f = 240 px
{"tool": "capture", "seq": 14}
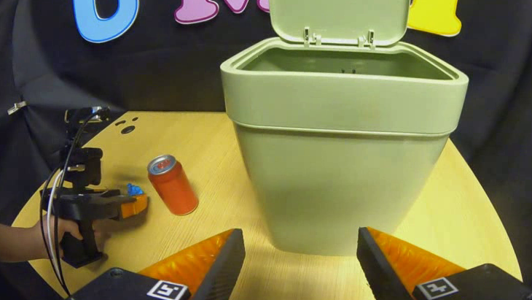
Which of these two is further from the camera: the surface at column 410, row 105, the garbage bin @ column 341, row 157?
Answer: The garbage bin @ column 341, row 157 is the farther one.
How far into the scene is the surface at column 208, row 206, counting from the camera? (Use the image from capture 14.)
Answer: About 258 mm from the camera.
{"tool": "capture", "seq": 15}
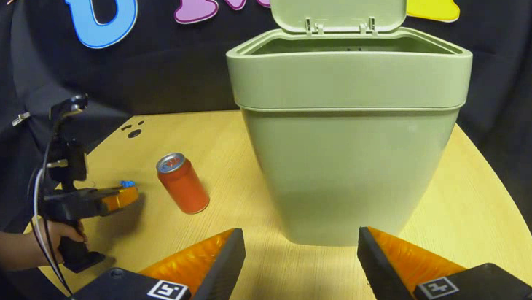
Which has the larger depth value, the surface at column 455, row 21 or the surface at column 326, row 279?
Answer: My answer is the surface at column 455, row 21.
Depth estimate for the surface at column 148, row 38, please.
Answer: The surface at column 148, row 38 sits about 319 mm away.
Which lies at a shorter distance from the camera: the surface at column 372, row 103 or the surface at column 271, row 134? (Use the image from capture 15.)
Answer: The nearer one is the surface at column 372, row 103.
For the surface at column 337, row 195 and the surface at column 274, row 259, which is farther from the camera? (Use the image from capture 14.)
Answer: Probably the surface at column 274, row 259.
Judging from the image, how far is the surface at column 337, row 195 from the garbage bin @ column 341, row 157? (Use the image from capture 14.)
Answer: About 34 mm.
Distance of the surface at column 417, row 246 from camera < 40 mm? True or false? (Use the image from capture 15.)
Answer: false
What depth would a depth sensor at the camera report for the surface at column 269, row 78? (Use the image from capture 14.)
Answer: About 85 mm from the camera.
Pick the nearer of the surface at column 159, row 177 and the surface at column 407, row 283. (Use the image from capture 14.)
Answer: The surface at column 407, row 283 is nearer.
